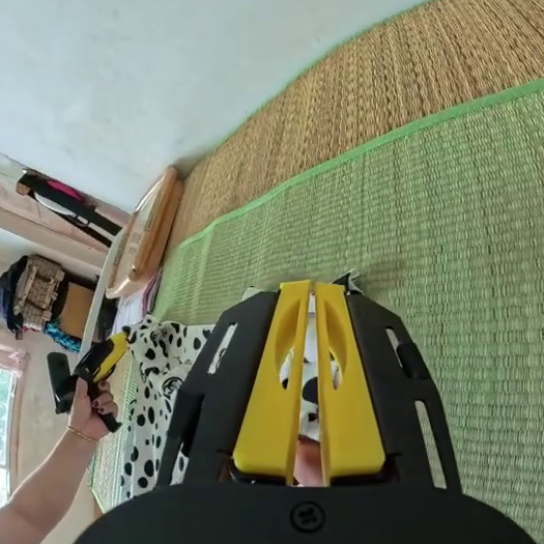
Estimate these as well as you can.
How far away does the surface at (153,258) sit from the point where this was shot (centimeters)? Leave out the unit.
64.2
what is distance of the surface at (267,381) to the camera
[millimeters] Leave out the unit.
76
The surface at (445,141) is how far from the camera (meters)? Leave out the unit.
0.197
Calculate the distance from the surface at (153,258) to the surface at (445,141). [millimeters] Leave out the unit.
610
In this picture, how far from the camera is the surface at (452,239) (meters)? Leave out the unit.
0.170
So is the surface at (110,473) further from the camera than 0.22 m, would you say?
yes
